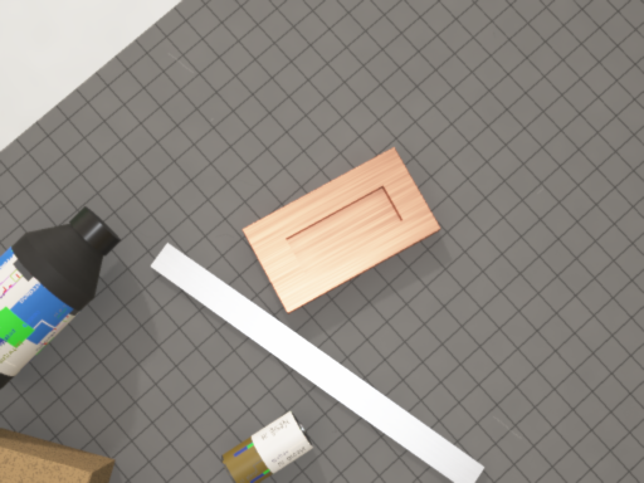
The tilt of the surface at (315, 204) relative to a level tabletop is 0 degrees.
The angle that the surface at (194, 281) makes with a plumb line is 90 degrees.
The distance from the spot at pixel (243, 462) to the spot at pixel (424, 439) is 0.113m.
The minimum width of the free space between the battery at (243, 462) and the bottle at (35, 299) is 0.122m.
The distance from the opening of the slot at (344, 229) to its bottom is 0.010m.
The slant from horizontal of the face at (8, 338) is 35 degrees.
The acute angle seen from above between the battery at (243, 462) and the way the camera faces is 57 degrees.
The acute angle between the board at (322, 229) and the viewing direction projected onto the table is 60 degrees.
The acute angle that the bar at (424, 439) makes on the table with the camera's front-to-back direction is 56 degrees.
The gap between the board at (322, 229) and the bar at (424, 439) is 0.007m.
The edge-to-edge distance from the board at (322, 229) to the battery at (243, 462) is 0.059m.
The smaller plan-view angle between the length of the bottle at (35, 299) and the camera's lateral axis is 46 degrees.
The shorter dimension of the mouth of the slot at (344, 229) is 0.025m.
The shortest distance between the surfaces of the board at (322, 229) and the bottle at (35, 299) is 0.074m.
